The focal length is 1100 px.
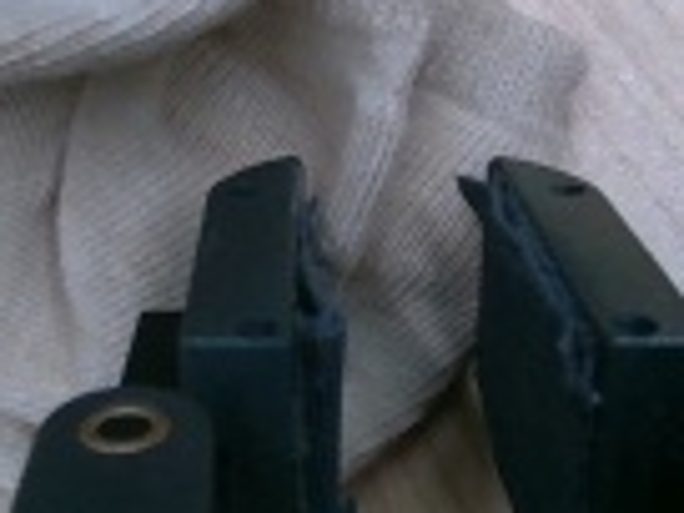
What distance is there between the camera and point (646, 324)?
71mm

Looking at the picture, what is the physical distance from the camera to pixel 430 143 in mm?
101

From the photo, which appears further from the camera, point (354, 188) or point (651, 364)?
point (354, 188)

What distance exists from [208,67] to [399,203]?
0.021 m

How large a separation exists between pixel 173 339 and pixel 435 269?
0.027 m

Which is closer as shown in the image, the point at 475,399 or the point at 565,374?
the point at 565,374

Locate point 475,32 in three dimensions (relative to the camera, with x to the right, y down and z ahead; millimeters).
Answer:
(13, -22, 104)

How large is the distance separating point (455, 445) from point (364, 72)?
0.034 metres

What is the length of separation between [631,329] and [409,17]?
1.39 inches

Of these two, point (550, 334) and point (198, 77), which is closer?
point (550, 334)

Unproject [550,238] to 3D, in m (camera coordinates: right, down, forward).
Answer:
(0.015, -0.001, 0.080)

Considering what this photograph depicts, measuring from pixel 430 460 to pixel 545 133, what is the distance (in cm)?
3.3

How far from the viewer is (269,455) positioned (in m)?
0.068

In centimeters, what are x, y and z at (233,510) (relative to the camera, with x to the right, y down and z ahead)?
(-0.7, 1.6, 6.9)

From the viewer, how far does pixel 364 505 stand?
108mm

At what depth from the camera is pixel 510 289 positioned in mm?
85

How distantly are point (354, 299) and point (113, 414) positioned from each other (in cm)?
3.6

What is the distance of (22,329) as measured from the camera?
0.097 m

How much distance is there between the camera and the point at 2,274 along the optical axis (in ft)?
0.321

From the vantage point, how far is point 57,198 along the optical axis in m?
0.099

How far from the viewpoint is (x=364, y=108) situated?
9.3 centimetres
